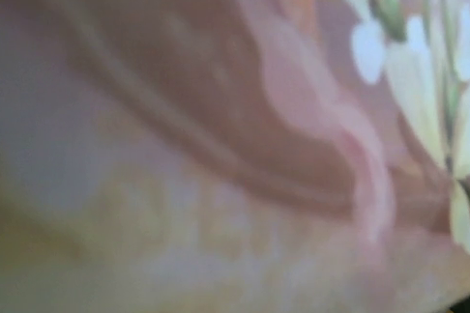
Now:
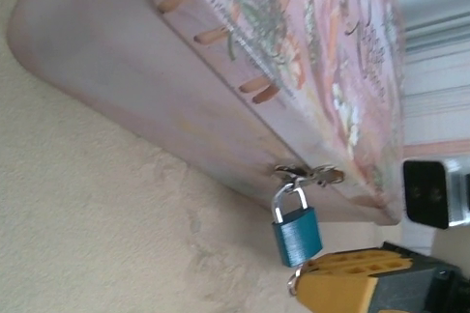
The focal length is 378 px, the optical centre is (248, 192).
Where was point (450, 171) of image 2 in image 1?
moved
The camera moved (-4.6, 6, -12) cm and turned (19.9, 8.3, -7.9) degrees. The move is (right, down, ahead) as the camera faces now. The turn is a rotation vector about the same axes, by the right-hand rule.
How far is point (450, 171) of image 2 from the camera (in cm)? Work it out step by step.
Same point in image 1: it moved, so can't triangulate
Estimated depth ≈ 20.8 cm
